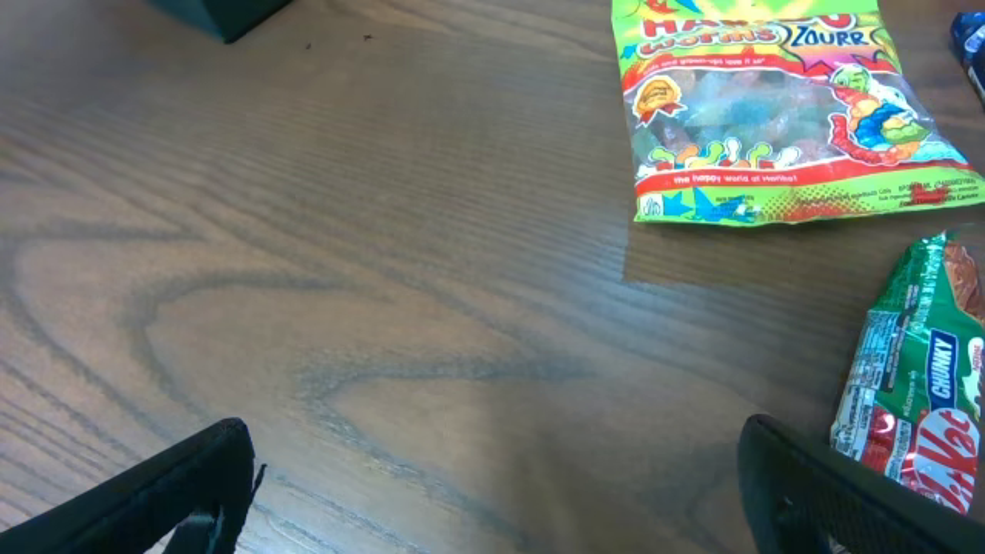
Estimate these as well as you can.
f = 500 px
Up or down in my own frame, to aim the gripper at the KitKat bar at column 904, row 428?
It's down in the gripper's frame.
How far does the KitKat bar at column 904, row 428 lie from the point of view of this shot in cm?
Around 15.5 cm.
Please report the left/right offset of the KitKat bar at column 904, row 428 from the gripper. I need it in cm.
Probably 13.0 cm to the right.
